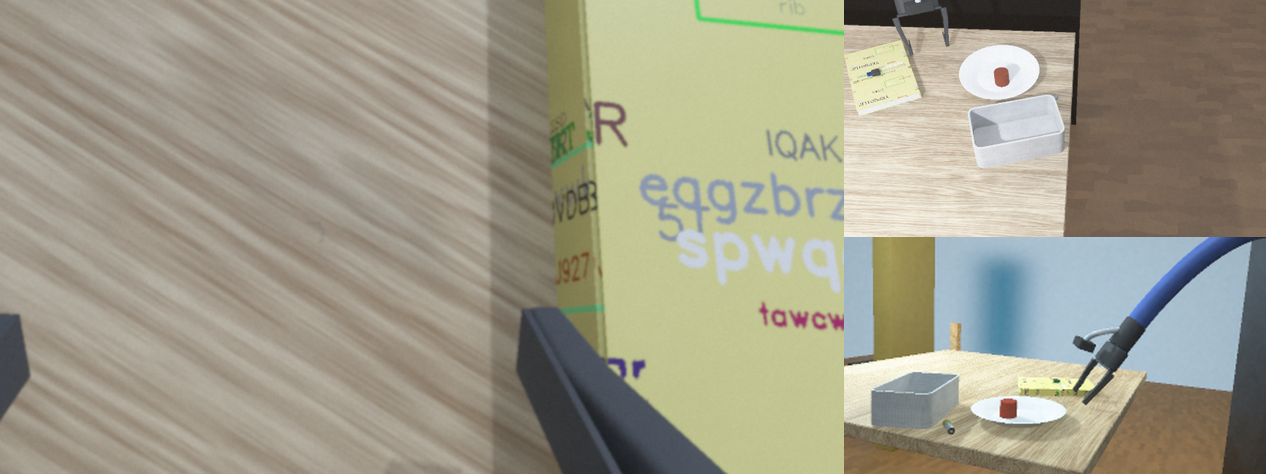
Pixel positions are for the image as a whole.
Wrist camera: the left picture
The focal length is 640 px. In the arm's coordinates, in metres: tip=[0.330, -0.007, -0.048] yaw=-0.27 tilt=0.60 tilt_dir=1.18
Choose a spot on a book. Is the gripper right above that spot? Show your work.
Book: at (733, 132)
Where the gripper would land if lowered straight down: (271, 341)
Error right in the picture ≈ 0.095 m
Error up in the picture ≈ 0.041 m
Picture right, in the arm's axes = (cos(yaw), sin(yaw)) = (cos(-0.27), sin(-0.27)) = (0.964, -0.267)
Picture up, in the arm's axes = (-sin(yaw), cos(yaw)) = (0.267, 0.964)
Move = error right · picture right + error up · picture up = 0.095 · (0.964, -0.267) + 0.041 · (0.267, 0.964) = (0.103, 0.014) m
Goal = tip + move = (0.330, -0.007) + (0.103, 0.014) = (0.433, 0.007) m
Length of the move = √(0.103² + 0.014²) = 0.104 m
Lined up (within 0.02 m)? 0.104 ≥ 0.02, so no
